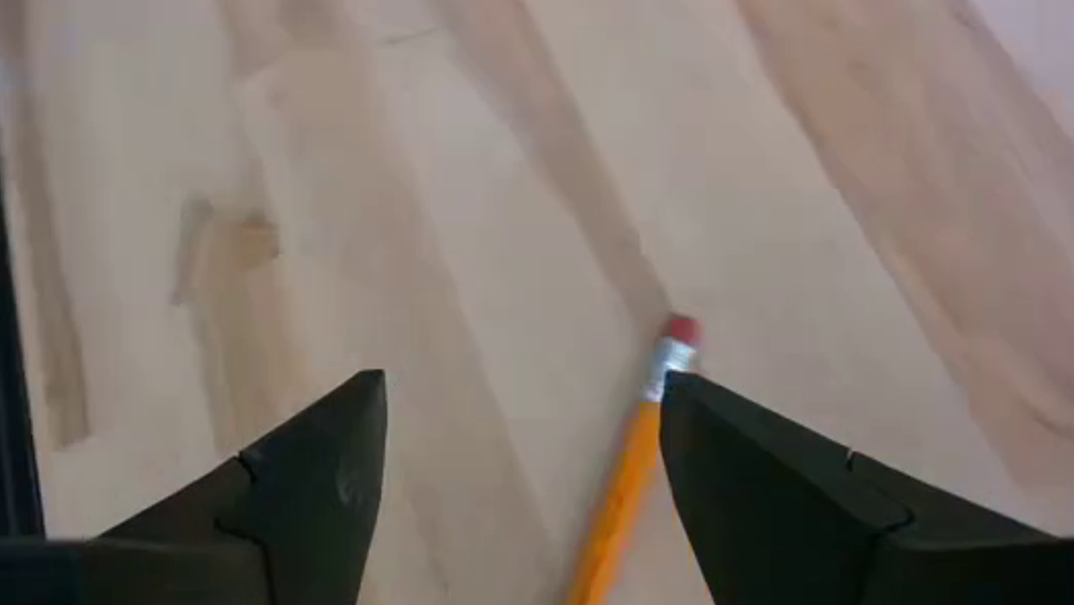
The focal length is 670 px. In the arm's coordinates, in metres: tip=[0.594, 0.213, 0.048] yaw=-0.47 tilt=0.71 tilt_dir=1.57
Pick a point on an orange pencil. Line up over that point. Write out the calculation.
Orange pencil: at (677, 347)
Spot straight below the gripper: (592, 422)
Error right in the image: about 0.019 m
Error up in the image: about 0.015 m
Image right, in the arm's axes = (cos(yaw), sin(yaw)) = (cos(-0.47), sin(-0.47)) = (0.892, -0.453)
Image up, in the arm's axes = (-sin(yaw), cos(yaw)) = (0.453, 0.892)
Move = error right * image right + error up * image up = 0.019 * (0.892, -0.453) + 0.015 * (0.453, 0.892) = (0.024, 0.005) m
Goal = tip + move = (0.594, 0.213) + (0.024, 0.005) = (0.618, 0.218) m
Distance to move = sqrt(0.024^2 + 0.005^2) = 0.025 m
Lined up to begin with (within 0.02 m)? 0.025 >= 0.02, so no
